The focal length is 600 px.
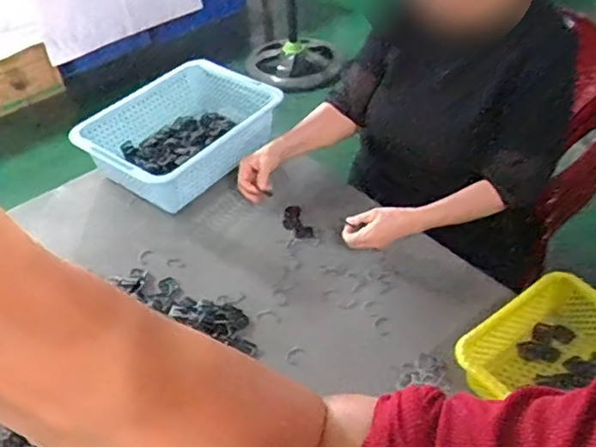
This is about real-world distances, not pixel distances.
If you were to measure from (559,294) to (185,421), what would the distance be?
86.7 cm

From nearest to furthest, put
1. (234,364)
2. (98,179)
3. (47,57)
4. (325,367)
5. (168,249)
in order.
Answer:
(234,364) → (325,367) → (168,249) → (98,179) → (47,57)

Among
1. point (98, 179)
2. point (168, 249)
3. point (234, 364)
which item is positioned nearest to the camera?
point (234, 364)

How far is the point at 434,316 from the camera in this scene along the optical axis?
102.2 cm

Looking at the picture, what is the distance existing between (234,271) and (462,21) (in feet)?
2.445

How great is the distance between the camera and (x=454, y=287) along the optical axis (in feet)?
3.539

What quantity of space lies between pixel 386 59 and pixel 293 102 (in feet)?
5.068

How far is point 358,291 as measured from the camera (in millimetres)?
1061

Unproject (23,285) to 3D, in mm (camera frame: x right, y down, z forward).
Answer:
(-66, 15, 144)

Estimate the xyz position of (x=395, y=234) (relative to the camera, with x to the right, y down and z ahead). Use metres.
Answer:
(0.180, 0.020, 1.106)

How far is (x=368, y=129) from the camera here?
135.4cm

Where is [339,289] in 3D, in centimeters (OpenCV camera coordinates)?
(7.4, 11.7, 106.9)

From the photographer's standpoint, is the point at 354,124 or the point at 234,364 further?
the point at 354,124

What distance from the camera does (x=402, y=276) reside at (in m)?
1.085

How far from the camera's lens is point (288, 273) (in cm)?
107.8

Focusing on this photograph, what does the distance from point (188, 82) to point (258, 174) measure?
0.378 meters

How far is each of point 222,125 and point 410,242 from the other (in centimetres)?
57.4

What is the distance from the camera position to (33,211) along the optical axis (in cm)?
128.7

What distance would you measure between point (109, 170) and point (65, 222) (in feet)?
0.549

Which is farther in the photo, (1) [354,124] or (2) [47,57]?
(2) [47,57]

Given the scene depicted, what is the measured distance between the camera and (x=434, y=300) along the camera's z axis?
105.3 cm

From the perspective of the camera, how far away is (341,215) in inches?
48.55

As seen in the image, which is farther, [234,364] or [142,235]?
[142,235]
